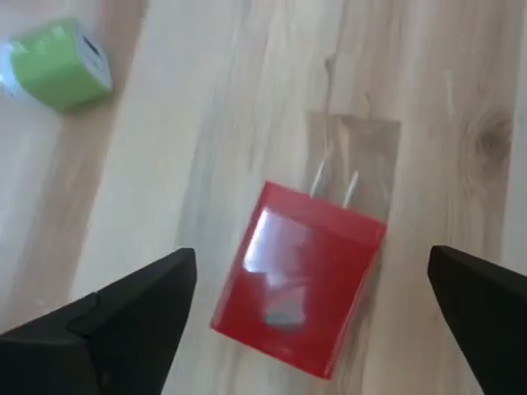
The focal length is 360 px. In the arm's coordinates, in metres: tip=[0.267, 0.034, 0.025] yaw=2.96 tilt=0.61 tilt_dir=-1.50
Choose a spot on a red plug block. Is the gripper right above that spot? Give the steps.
Red plug block: pixel (311, 243)
Where the gripper would land: (321, 265)
Error right in the picture ≈ -0.003 m
Error up in the picture ≈ 0.008 m
Picture right, in the arm's axes = (cos(yaw), sin(yaw)) = (cos(2.96), sin(2.96)) = (-0.984, 0.181)
Picture up, in the arm's axes = (-sin(yaw), cos(yaw)) = (-0.181, -0.984)
Move = error right × picture right + error up × picture up = -0.003 × (-0.984, 0.181) + 0.008 × (-0.181, -0.984) = (0.002, -0.008) m
Goal = tip + move = (0.267, 0.034) + (0.002, -0.008) = (0.269, 0.026) m
Distance to move = √(0.002² + (-0.008)²) = 0.008 m
Lined up (within 0.02 m)? 0.008 < 0.02, so yes
